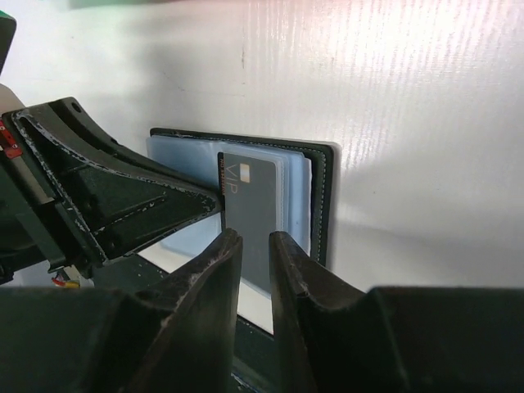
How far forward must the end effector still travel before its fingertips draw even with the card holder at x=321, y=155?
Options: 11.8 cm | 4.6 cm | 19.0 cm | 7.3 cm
4.6 cm
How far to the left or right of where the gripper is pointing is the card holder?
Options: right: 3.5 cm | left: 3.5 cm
right: 3.5 cm
